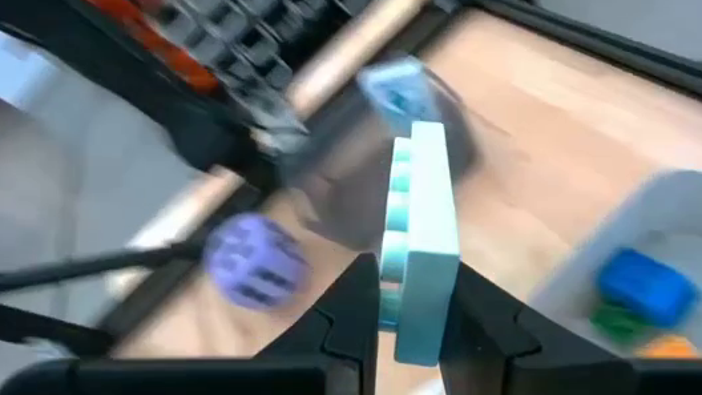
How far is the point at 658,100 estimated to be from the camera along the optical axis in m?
0.367

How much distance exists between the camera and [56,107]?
492.4cm

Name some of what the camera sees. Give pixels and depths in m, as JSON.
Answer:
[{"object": "pale blue brick", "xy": [416, 238], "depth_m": 0.084}]

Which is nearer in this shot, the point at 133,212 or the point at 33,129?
the point at 133,212

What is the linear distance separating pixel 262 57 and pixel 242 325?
1.786m

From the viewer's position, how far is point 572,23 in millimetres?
436

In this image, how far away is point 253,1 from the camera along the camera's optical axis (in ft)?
6.275

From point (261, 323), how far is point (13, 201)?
472.5 centimetres

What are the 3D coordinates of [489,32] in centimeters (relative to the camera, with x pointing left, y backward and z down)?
(-17.2, -52.6, -20.4)

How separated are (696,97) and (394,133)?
0.923 ft

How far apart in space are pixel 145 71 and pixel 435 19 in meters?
0.369

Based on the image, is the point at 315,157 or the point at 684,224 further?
the point at 315,157

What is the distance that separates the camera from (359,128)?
574 mm

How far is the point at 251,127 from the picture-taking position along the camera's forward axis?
0.562m

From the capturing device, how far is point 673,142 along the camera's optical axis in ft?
1.128

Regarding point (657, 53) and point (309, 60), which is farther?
point (309, 60)

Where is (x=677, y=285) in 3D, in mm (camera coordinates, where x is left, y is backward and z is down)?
(-207, -266, 56)

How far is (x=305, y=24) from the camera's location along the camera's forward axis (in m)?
2.056
